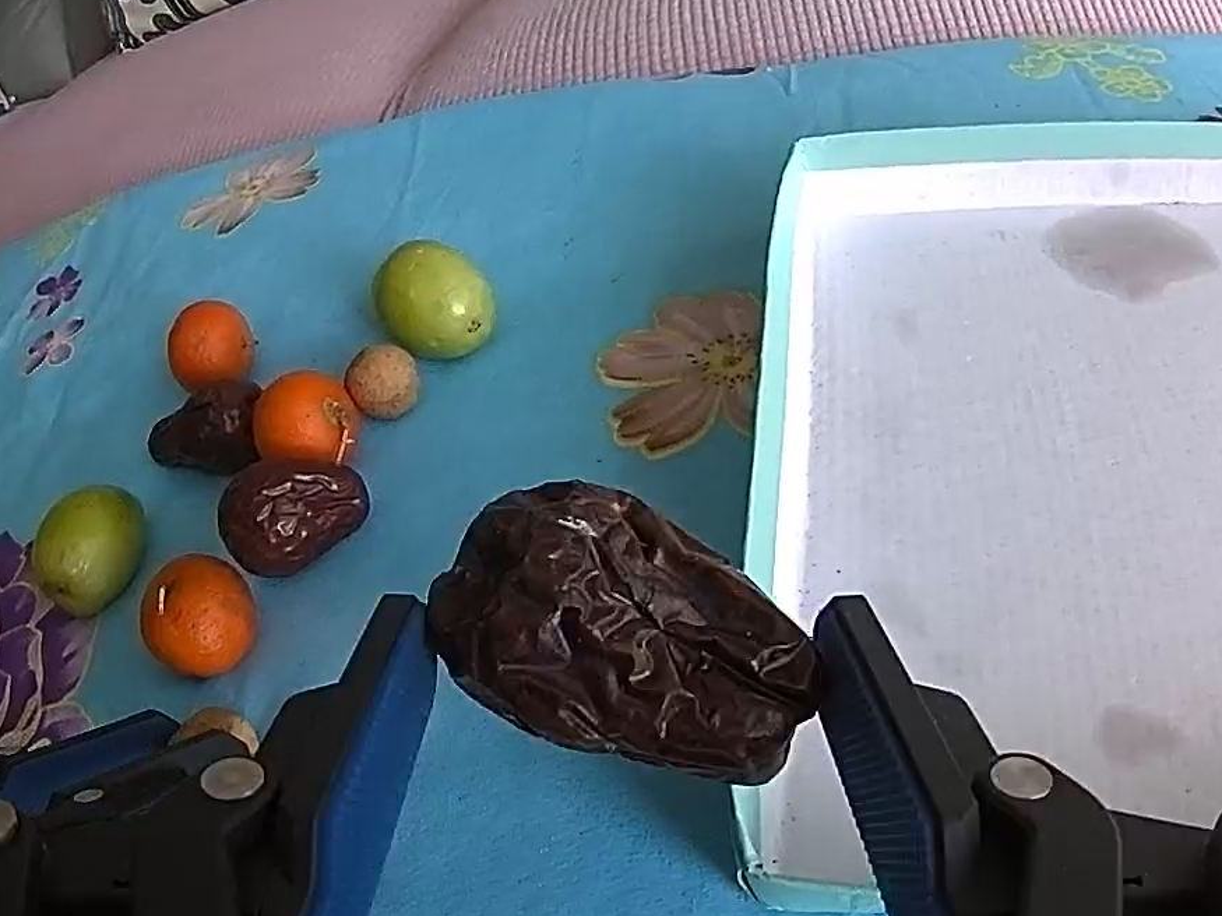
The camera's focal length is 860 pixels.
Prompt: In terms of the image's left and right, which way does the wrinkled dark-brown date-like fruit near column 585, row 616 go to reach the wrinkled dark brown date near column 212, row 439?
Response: Left.

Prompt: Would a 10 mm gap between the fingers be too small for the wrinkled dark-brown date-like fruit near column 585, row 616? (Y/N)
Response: Y.

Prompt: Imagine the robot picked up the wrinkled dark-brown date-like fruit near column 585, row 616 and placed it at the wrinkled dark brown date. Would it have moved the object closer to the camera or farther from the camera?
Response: Farther.

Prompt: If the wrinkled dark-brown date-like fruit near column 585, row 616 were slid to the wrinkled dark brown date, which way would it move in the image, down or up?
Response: Up.

